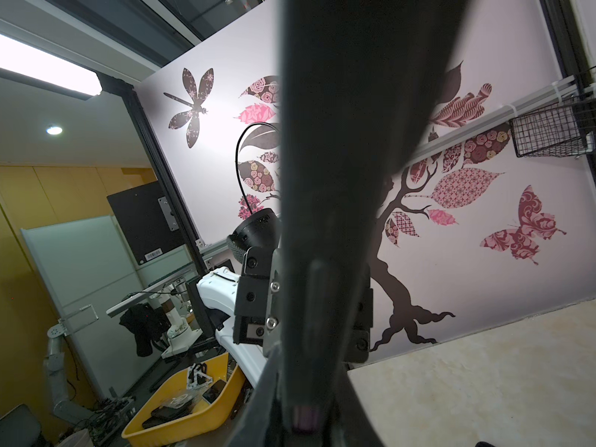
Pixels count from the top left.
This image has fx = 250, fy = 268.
The surface at (73, 332) and the surface at (268, 322): which is further from the camera?
surface at (73, 332)
What's the depth of the surface at (399, 287) in this frame, in meters? Digits only.
0.709
Please determine whether the surface at (469, 329) is closer to the camera than the surface at (491, 91). Write 1 for yes and 0 for no.
0
How far off is the surface at (506, 181) from whoever took this picture, in meters? Digits only.
0.616
Distance of the surface at (472, 348) from the lens, in meters? Digits only.
0.586
